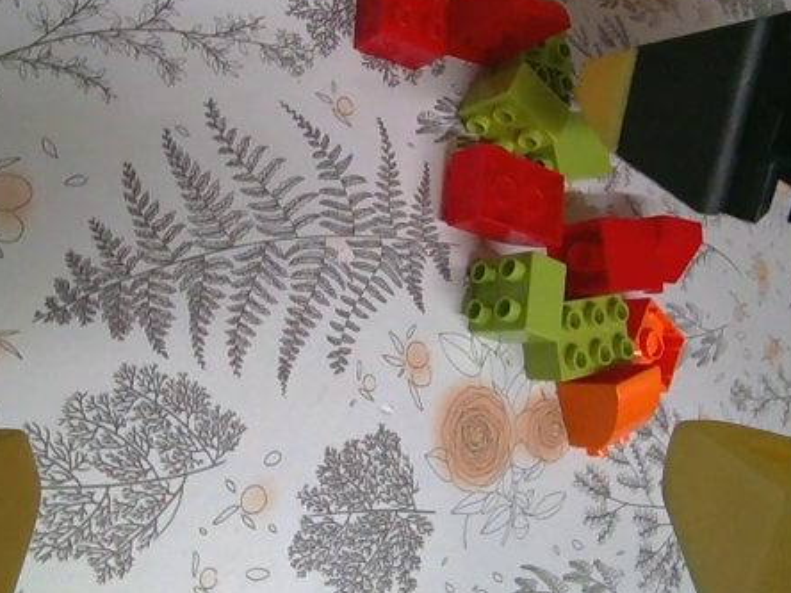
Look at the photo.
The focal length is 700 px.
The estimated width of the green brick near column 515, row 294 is 3.8cm.
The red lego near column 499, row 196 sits 27.4cm from the camera.
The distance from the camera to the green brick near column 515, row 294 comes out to 26.8cm.
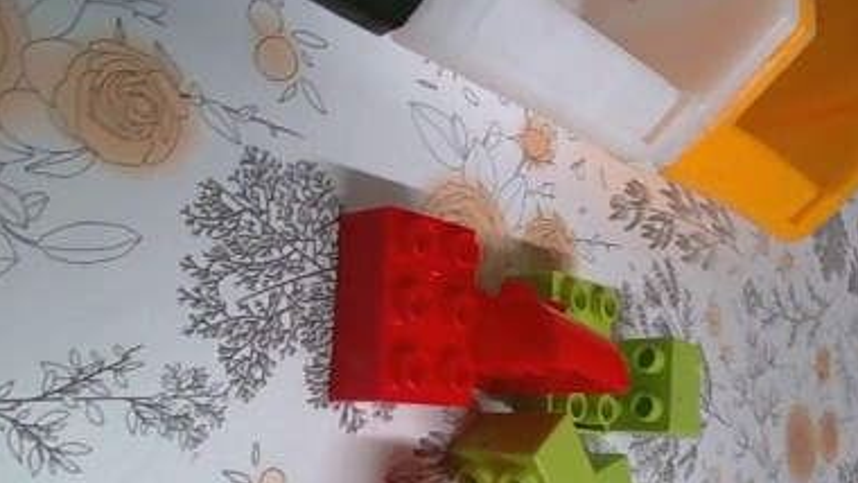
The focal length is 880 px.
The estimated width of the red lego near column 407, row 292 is 3.6cm.
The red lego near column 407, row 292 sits 21.2cm from the camera.
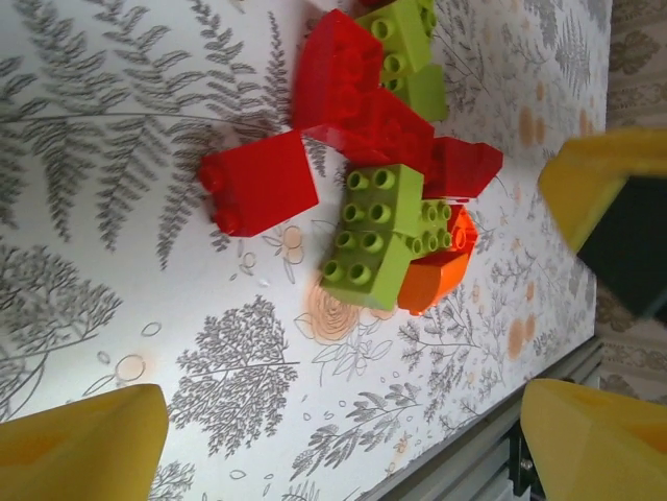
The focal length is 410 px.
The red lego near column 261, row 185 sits 14.9cm from the camera.
